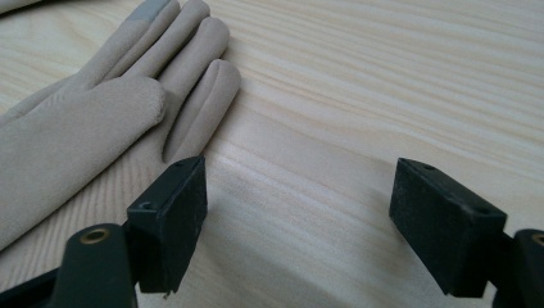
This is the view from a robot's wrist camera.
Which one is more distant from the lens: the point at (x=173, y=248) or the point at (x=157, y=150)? point at (x=157, y=150)
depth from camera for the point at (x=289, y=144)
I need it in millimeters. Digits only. 122
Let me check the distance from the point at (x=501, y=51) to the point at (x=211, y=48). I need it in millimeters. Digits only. 152
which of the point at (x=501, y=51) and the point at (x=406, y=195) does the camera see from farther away point at (x=501, y=51)
